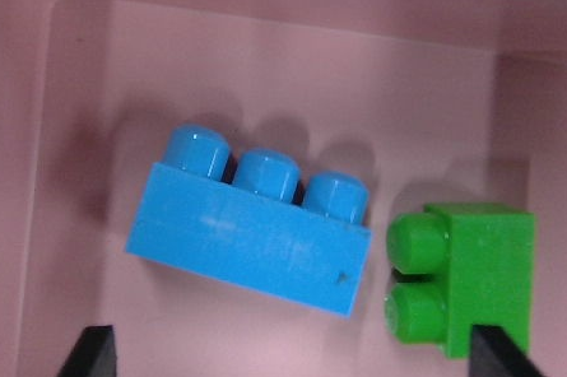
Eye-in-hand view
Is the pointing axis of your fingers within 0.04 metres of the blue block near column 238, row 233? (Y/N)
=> Y
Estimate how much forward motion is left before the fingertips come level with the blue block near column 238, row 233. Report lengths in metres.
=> It's 0.079 metres.
